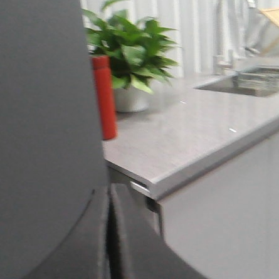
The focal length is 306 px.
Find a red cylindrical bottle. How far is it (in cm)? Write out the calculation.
Location: (105, 98)
Edges: (100, 55), (111, 139)
Apparent size = sqrt((111 - 100)**2 + (139 - 55)**2) = 85 px
Physical size ~ 23.7 cm
Distance = focal length * physical size / apparent size = 306 * 23.7 / 85 = 85.3 cm
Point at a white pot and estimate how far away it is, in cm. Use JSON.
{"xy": [131, 100], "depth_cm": 109.3}
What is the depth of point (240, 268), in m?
0.953
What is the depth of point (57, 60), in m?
0.459
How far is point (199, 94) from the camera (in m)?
1.243
